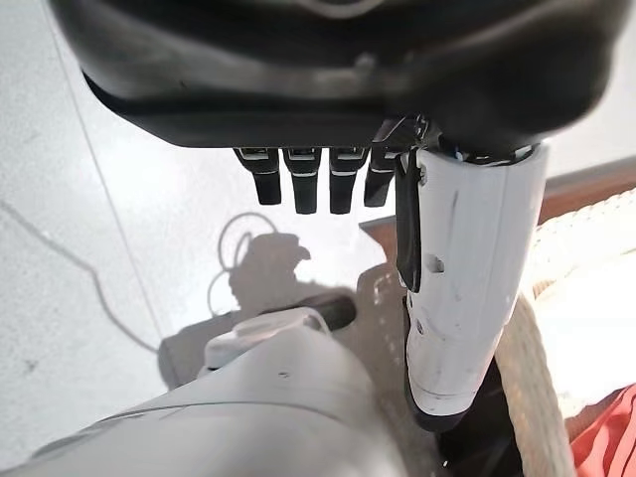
What's nearer the camera in this picture, the point at (56, 255) or the point at (612, 157)? Reply in plain English.
Answer: In this photo, of the point at (56, 255) and the point at (612, 157), the one closer to the camera is the point at (56, 255).
Report the depth value at the point at (258, 251). [millimetres] No need to be exact. Reply in plain English.
Answer: From the viewpoint of this photo, the point at (258, 251) is 559 millimeters away.
Report the depth value at the point at (195, 253). [millimetres] No need to be exact. Reply in plain English.
Answer: The point at (195, 253) appears at a camera distance of 539 millimeters.
How far does the point at (197, 216) lie from the point of view of this shot, in millimetres? No need to be exact. Reply in plain English.
Answer: The range from the camera to the point at (197, 216) is 548 millimeters.
Judging from the image, how far is the point at (195, 253) from the point at (54, 230), in millimetres? No need to be exact. Reply in plain English.
Answer: A straight line from the point at (195, 253) to the point at (54, 230) would be 216 millimeters long.
What depth would a depth sensor at the camera report for the point at (339, 316), in millimetres? No need to be exact. Reply in plain English.
Answer: In this image, the depth of the point at (339, 316) is roughly 566 millimeters.
distance from camera to the point at (54, 230), in millimetres? No need to be exact. Reply in plain English.
Answer: From the lens, the point at (54, 230) is about 508 millimeters away.
